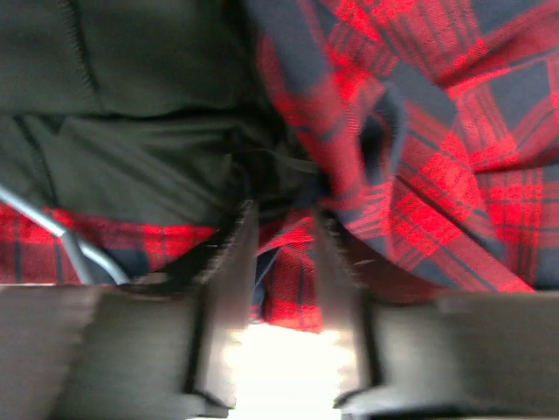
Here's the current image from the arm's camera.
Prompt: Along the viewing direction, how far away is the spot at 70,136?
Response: Approximately 0.168 meters.

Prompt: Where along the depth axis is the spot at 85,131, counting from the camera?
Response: Approximately 0.166 meters.

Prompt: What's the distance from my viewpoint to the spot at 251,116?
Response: Approximately 0.168 meters.

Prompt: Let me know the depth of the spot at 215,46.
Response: Approximately 0.161 meters.

